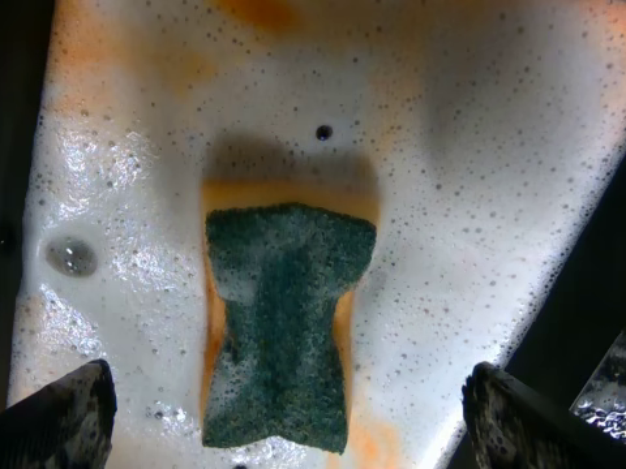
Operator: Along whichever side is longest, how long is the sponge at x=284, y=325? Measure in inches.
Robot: around 3.3in
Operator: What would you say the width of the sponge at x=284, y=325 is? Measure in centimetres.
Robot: around 5.0cm
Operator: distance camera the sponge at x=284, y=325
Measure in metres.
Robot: around 0.133m
